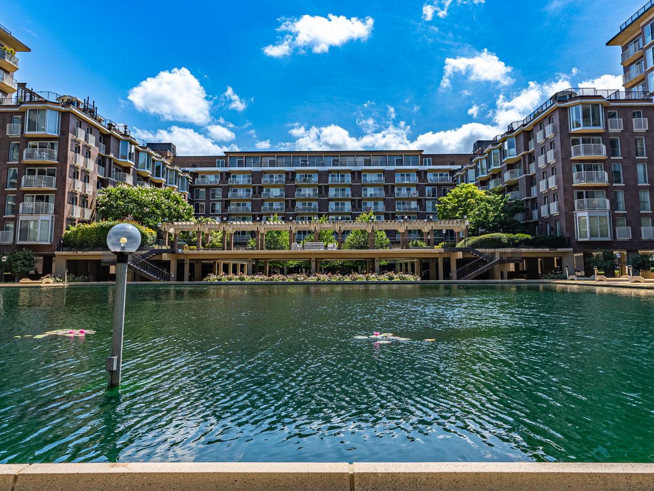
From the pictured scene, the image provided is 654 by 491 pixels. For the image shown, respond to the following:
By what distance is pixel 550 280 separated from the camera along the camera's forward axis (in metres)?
41.0

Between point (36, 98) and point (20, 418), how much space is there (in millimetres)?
48186

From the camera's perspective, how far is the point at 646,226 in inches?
1722

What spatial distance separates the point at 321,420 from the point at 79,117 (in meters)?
48.3

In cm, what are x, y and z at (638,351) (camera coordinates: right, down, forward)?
(723, 242, 1231)

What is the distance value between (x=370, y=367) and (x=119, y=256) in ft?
18.4

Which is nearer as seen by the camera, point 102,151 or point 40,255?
point 40,255

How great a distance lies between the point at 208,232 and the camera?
49286 millimetres

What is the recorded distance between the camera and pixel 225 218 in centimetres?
7854

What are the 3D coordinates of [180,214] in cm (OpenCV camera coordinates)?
(-1519, -334, 5357)

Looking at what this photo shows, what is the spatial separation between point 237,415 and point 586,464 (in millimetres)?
5060

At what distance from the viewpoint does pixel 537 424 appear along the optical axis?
718cm

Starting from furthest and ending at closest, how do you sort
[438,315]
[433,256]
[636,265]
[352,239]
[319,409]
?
[352,239]
[433,256]
[636,265]
[438,315]
[319,409]

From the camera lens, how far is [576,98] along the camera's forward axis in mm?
44491

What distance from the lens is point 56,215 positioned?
45.4 meters

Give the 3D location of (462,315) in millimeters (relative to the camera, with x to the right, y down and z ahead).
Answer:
(5045, 2547, 19571)

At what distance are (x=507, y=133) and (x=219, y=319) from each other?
1874 inches

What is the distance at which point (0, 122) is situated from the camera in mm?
45740

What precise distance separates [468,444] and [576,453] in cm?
117

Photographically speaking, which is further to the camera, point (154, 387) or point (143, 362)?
point (143, 362)

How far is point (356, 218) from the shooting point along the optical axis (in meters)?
76.7

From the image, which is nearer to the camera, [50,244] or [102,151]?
[50,244]

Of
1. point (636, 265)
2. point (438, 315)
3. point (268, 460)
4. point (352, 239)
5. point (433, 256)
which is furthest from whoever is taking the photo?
point (352, 239)
